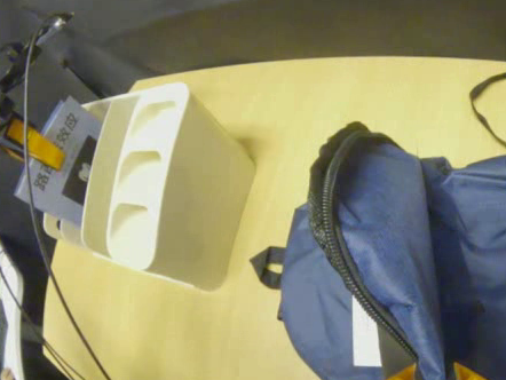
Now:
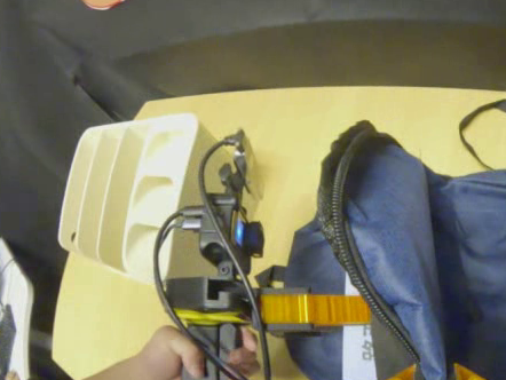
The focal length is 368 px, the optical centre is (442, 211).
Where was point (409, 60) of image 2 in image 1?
[416, 28]
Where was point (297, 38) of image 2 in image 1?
[297, 6]
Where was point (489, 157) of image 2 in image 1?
[502, 129]
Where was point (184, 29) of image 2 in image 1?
[179, 2]
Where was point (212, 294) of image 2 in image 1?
moved
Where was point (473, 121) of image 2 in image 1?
[484, 91]
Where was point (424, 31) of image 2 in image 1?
out of view
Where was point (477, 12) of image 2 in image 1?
out of view
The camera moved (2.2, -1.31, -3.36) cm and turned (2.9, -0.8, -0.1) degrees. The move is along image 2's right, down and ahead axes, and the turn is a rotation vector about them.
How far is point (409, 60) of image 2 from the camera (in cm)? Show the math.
Match in image 1: (416, 28)
Lens distortion: too large to triangulate
Depth by eye ~ 54.6 cm
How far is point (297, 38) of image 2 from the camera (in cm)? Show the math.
Match in image 1: (297, 6)
Lens distortion: too large to triangulate
Depth by eye ~ 51.2 cm
